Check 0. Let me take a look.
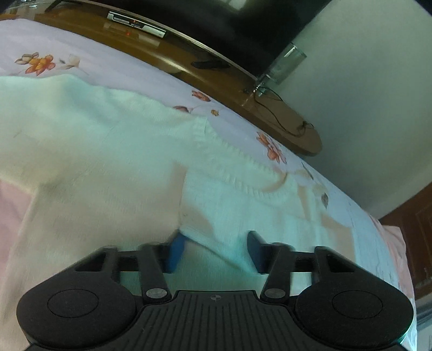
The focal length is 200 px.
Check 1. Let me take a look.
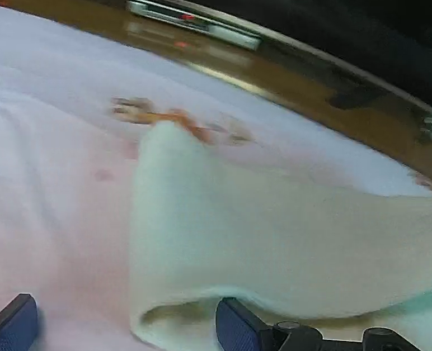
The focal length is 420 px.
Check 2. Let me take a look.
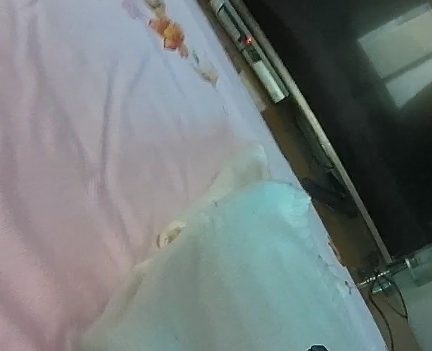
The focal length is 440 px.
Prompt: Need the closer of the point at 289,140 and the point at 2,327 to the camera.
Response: The point at 2,327

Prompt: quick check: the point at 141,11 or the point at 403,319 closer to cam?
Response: The point at 141,11

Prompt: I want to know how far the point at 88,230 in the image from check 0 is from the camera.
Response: 11.4 cm

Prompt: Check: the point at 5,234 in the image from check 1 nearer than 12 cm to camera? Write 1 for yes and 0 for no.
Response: 0

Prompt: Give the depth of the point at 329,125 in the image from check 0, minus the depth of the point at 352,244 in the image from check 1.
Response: 78.4 cm

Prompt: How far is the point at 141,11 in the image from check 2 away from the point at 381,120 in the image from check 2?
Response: 63.8 cm

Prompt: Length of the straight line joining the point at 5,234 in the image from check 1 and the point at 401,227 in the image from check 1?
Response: 21.9 cm

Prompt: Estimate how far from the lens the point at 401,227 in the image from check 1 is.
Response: 24.0 cm

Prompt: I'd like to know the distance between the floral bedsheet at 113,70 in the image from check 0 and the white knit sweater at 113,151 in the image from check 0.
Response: 15.2 cm

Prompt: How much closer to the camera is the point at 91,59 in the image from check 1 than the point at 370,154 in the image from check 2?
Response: 49.8 cm

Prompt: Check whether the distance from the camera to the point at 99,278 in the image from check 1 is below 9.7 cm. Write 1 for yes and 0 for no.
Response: 0

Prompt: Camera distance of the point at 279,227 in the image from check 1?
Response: 20.7 cm

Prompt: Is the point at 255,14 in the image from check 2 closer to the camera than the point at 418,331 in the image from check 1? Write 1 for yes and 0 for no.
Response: 0

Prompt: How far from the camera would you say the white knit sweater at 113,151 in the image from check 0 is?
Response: 15.8 cm

